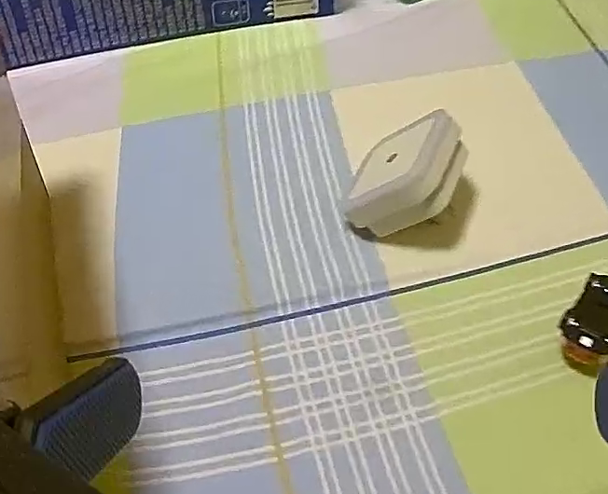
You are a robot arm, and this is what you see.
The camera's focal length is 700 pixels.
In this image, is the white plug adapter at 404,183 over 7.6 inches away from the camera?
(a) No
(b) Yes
(b)
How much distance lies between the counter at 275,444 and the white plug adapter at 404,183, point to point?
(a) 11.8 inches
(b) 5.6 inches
(b)
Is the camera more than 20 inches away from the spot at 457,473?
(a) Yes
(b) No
(b)
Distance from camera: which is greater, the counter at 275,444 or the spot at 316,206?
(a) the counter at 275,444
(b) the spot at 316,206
(b)
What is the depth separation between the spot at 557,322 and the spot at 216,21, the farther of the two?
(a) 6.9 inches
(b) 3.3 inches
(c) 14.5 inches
(a)
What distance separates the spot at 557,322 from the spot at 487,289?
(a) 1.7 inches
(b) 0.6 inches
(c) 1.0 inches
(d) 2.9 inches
(a)
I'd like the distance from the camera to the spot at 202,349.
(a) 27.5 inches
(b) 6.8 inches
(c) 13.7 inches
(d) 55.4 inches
(c)
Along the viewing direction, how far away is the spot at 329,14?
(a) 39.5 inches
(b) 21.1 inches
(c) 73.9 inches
(b)
